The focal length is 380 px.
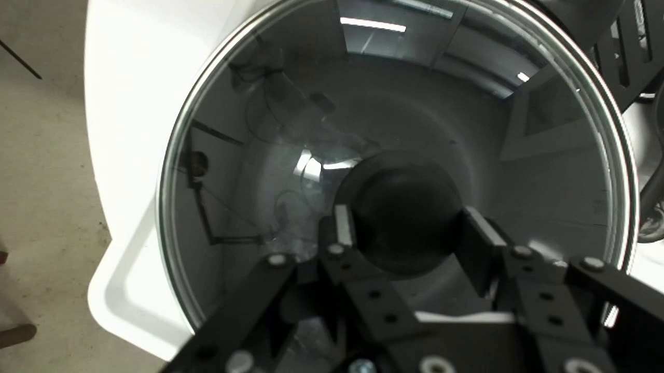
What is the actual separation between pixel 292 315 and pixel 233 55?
0.144 metres

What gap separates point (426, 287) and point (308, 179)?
0.281 feet

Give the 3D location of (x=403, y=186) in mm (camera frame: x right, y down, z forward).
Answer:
(28, -1, 154)

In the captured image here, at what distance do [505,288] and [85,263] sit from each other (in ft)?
3.961

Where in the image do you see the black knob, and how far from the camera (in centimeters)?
(405, 207), 15.4 centimeters

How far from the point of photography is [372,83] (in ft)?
0.678

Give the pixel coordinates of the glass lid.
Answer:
(405, 124)

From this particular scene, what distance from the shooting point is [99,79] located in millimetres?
322

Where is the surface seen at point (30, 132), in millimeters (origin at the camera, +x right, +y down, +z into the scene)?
(-833, -154, 1049)

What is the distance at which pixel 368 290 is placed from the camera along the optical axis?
9.8 centimetres

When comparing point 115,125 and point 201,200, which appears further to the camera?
point 115,125

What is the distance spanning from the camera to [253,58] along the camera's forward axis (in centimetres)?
20.4

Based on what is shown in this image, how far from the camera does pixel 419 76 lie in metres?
0.205

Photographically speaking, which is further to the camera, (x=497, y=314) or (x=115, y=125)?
(x=115, y=125)

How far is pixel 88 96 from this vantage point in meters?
0.323

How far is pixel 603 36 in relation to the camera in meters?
0.290

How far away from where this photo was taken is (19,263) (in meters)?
1.060

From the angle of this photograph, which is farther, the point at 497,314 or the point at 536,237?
the point at 536,237

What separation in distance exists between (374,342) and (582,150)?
0.173m
